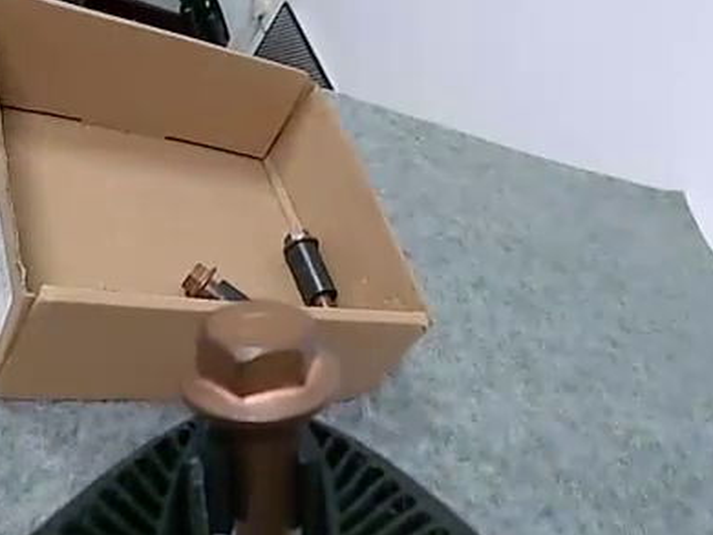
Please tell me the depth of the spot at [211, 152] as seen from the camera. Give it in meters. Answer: 0.502 meters
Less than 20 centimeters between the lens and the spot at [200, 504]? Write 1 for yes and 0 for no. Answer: 1
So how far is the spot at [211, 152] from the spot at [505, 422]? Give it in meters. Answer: 0.235 meters
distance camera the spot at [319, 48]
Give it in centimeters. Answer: 124.4 centimeters
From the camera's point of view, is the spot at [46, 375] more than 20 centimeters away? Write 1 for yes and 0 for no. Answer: 1
